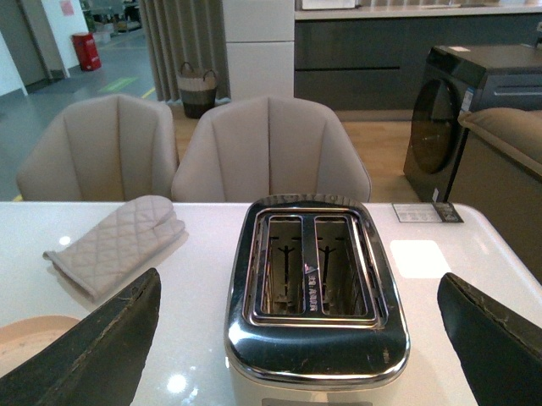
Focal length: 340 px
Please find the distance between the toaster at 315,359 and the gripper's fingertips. Roughly 17.5 centimetres.
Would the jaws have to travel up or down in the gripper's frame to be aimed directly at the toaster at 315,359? Down.
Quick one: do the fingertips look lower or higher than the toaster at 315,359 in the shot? Higher.
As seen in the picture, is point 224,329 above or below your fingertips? Below.
